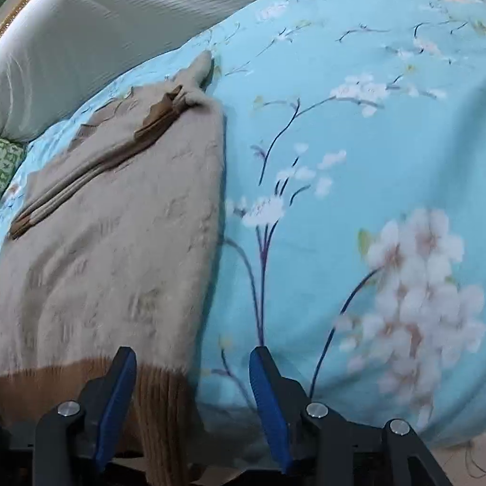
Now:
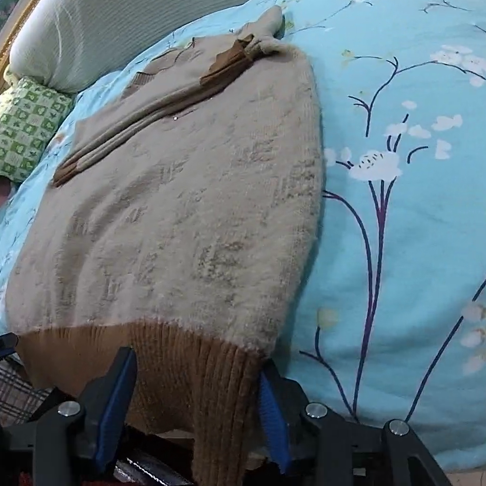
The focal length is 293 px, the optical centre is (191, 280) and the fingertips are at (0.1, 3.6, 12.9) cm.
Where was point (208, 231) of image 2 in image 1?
[134, 281]
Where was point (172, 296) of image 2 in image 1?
[110, 335]
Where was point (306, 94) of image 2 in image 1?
[212, 151]
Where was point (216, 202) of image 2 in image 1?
[140, 255]
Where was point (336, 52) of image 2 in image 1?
[249, 100]
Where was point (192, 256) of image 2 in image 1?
[123, 302]
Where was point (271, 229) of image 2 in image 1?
[178, 276]
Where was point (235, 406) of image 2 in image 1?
[167, 418]
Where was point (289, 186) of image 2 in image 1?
[191, 238]
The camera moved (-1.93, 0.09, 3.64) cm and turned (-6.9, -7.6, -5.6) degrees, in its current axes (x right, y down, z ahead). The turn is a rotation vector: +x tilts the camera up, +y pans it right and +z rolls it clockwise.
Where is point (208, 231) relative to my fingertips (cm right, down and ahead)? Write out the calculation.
Match in image 1: (134, 281)
Lens distortion: small
With the camera's turn undone = (134, 281) rotated by (6.9, 7.6, 5.6) degrees = (175, 242)
Shift in x = 175 - 208 = -33 px
Pixels from centre = 175 - 191 = -16 px
Depth = (focal length * move right - pixels from centre * move ahead) / shift = (293 * (-1.93) - (-16) * 3.64) / (-33) = (-565.49 - (-58.24)) / (-33) = -507.25 / (-33) = 15.4 cm
Right of the camera = (x - centre x) * depth / focal length = (208 - 191) * 15.4 / 293 = 0.9 cm
Down from the camera = (y - centre y) * depth / focal length = (231 - 280) * 15.4 / 293 = -2.6 cm
From the fingertips = (right, down, depth) - fingertips = (0.9, -2.6, 15.4) - (0.1, 3.6, 12.9) = (0.8, -6.2, 2.5) cm
Would closing now pinch that exact spot? no
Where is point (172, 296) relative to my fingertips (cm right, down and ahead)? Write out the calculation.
Match in image 1: (110, 335)
Lens distortion: too large to triangulate
Depth by eye: about 14.8 cm
Right of the camera = (x - centre x) * depth / focal length = (172 - 191) * 14.8 / 293 = -1.0 cm
Down from the camera = (y - centre y) * depth / focal length = (296 - 280) * 14.8 / 293 = 0.8 cm
From the fingertips = (right, down, depth) - fingertips = (-1.0, 0.8, 14.8) - (0.1, 3.6, 12.9) = (-1.1, -2.8, 1.9) cm
Would closing now pinch that exact spot? no
